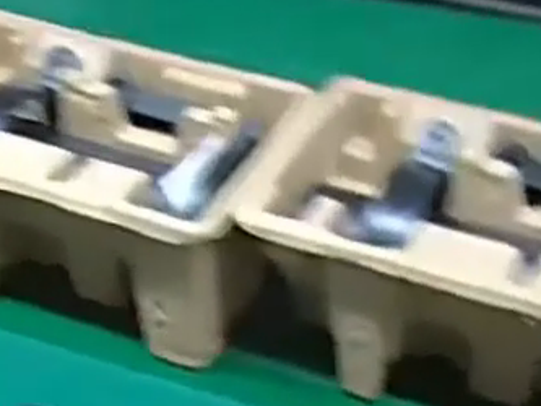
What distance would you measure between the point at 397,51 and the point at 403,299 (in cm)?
78.3

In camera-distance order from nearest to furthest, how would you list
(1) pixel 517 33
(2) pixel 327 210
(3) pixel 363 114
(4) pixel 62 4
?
(2) pixel 327 210 < (3) pixel 363 114 < (1) pixel 517 33 < (4) pixel 62 4

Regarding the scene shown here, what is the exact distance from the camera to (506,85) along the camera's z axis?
1216 mm

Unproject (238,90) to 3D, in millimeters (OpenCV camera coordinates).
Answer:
(-19, -65, 627)

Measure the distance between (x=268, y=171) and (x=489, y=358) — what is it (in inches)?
5.85

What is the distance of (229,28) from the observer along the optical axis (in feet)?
4.415

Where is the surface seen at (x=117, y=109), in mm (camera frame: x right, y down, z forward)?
(-88, -54, 638)

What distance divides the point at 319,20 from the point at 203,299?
80.4 centimetres

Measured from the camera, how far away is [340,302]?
21.05 inches

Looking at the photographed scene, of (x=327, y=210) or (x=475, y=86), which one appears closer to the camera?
(x=327, y=210)

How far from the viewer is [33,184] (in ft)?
1.816

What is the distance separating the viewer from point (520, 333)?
1.799ft

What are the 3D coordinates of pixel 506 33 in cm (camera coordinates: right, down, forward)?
(26.3, -19.0, 120.9)

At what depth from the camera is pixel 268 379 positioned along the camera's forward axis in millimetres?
599

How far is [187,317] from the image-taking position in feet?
1.862

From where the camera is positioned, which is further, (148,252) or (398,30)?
(398,30)

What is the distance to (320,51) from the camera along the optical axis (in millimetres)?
1328

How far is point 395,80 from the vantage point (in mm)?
1290

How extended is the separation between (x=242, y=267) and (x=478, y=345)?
142mm

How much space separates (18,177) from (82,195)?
0.042 meters

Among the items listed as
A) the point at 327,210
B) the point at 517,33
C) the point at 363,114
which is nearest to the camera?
the point at 327,210

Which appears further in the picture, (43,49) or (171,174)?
(43,49)

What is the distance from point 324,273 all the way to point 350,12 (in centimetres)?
81.2
